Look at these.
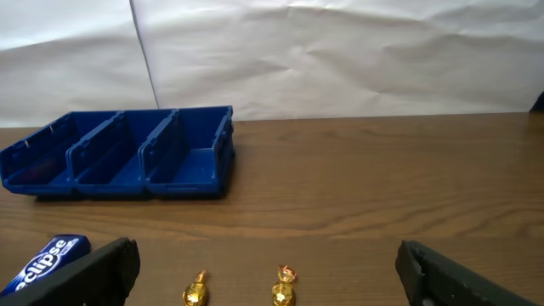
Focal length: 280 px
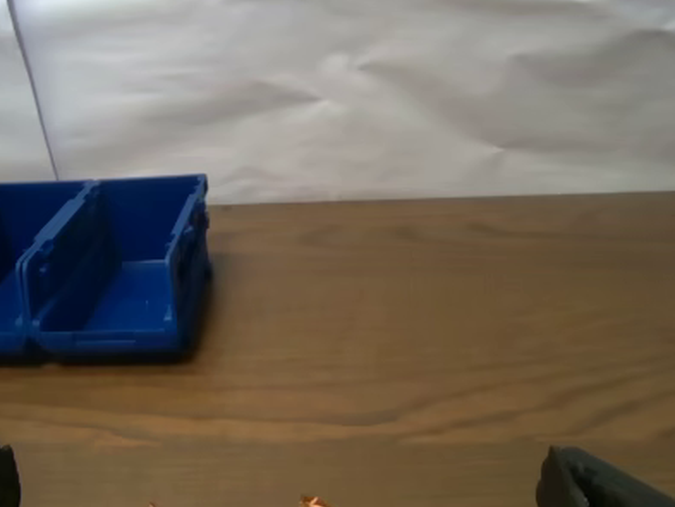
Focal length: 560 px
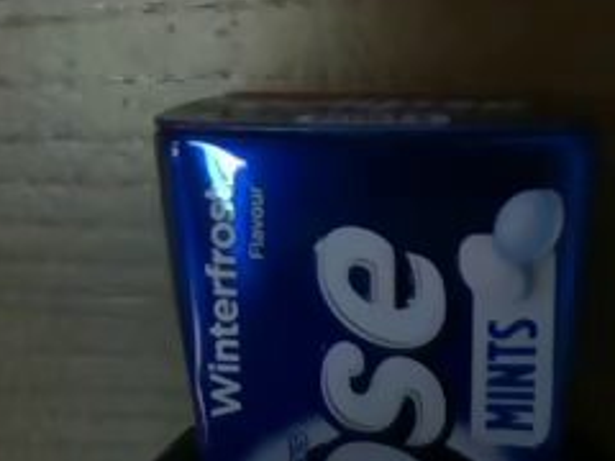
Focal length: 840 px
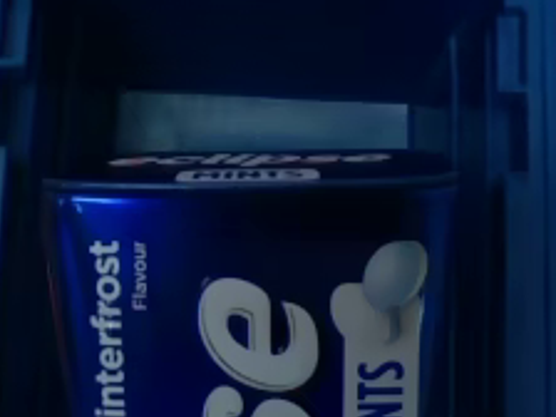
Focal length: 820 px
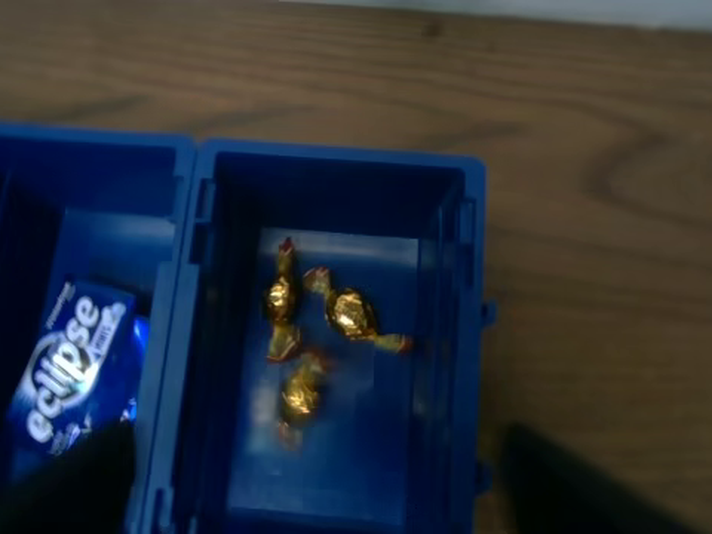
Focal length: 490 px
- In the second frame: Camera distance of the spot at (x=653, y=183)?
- It's roughly 25.0 inches from the lens.
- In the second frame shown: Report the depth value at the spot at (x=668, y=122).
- Close to 23.7 inches.
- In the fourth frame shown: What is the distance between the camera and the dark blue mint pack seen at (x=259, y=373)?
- 2.7 inches from the camera.
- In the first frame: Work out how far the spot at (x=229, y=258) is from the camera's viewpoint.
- It's 11.8 inches away.
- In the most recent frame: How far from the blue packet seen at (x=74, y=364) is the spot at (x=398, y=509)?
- About 6.1 inches.
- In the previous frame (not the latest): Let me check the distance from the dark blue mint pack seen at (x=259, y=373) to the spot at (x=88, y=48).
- About 5.4 inches.
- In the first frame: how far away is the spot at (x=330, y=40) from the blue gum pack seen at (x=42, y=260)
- approx 20.6 inches
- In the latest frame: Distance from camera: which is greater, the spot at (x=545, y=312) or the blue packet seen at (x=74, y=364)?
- Probably the spot at (x=545, y=312).
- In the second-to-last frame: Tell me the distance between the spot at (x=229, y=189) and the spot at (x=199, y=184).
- Roughly 0.1 inches.
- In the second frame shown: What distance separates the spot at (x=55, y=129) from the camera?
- Somewhere near 21.7 inches.
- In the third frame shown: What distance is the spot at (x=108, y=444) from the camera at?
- I'd estimate 4.2 inches.
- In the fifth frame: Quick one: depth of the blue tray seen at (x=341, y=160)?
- Maybe 6.8 inches.
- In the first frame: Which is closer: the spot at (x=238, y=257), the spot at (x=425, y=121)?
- The spot at (x=238, y=257) sits closer.
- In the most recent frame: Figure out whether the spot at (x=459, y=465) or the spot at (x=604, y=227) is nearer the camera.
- Pretty sure it's the spot at (x=459, y=465).
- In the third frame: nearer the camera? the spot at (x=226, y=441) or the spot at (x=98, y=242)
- The spot at (x=226, y=441) is closer to the camera.
